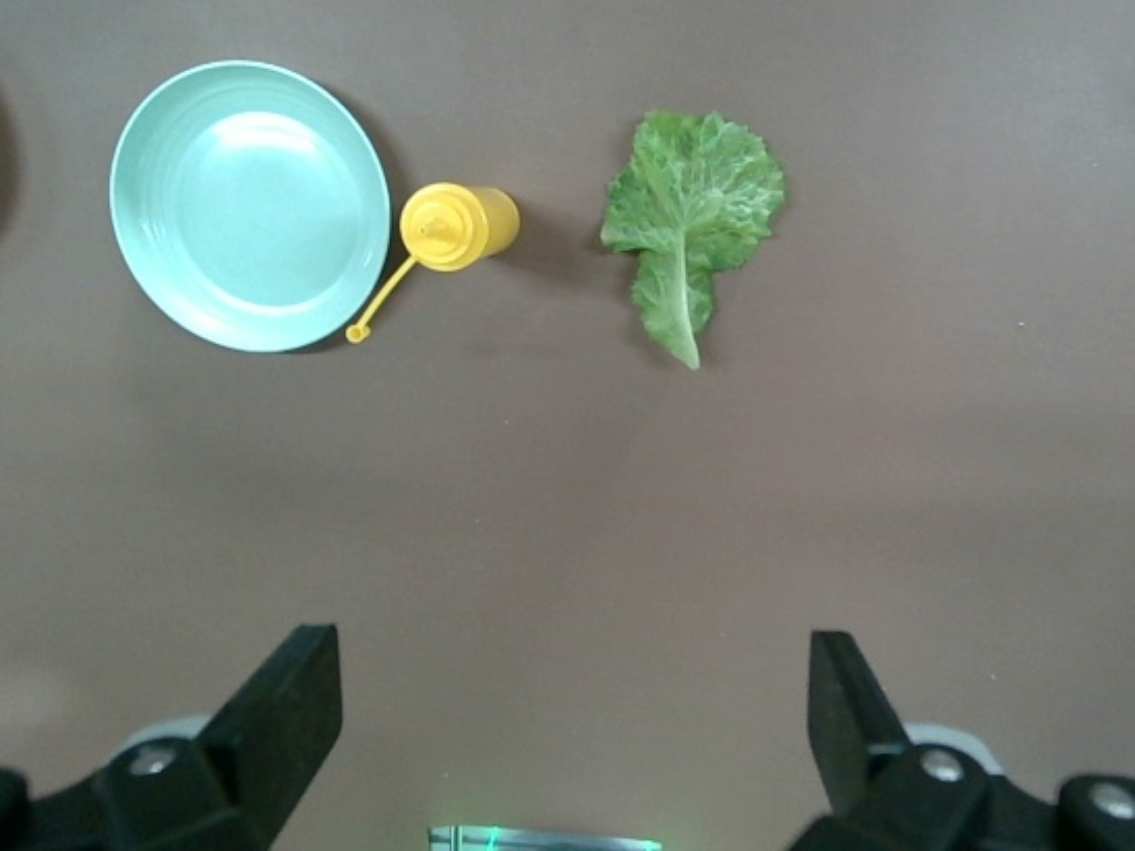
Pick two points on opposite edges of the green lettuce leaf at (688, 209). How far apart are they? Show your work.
Real size ≈ 14.1 cm
Opposite edges: (636, 305), (735, 123)
Size in the image = √((735 − 636)² + (305 − 123)²) = 207 px
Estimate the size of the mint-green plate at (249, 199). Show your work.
Real size ≈ 19.9 cm
Opposite edges: (183, 73), (316, 338)
Size in the image = √((316 − 183)² + (338 − 73)²) = 297 px
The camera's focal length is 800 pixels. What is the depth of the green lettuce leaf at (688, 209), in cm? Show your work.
Depth = focal length × real size ÷ size in the image = 800 × 14.1 ÷ 207 = 54.5 cm
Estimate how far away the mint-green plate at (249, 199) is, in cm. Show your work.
Depth = focal length × real size ÷ size in the image = 800 × 19.9 ÷ 297 = 53.6 cm
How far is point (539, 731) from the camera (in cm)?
65.5
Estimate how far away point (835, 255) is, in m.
0.569
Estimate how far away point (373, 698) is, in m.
0.655
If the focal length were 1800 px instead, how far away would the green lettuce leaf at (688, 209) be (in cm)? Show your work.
Depth = focal length × real size ÷ size in the image = 1800 × 14.1 ÷ 207 = 122.6 cm
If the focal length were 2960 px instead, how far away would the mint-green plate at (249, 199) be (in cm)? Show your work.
Depth = focal length × real size ÷ size in the image = 2960 × 19.9 ÷ 297 = 198.3 cm
